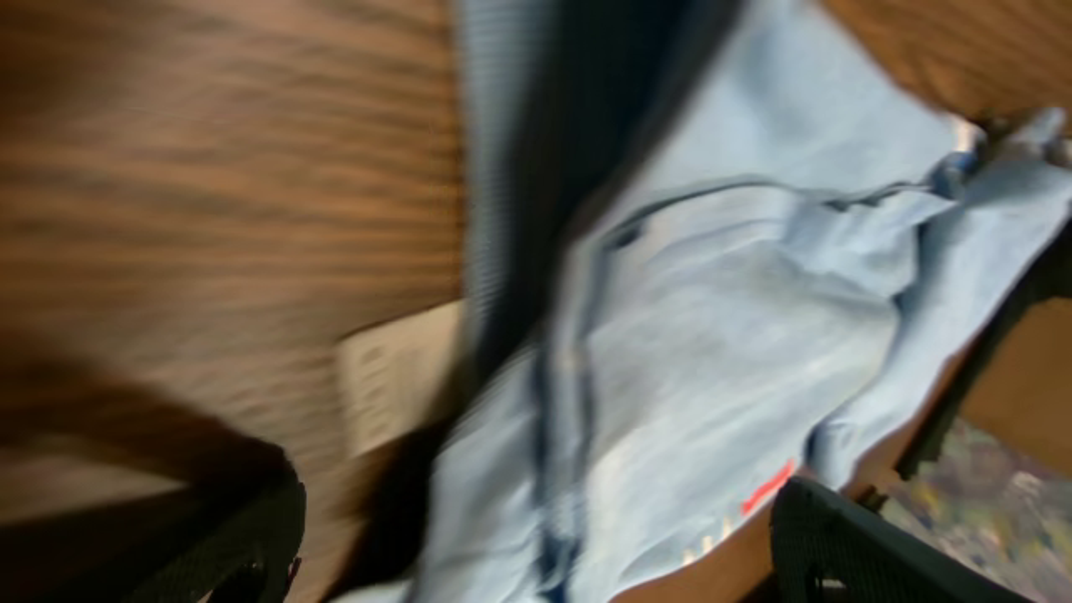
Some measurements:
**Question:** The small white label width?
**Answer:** 2 cm

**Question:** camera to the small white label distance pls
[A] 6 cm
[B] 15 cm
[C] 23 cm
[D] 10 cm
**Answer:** [D] 10 cm

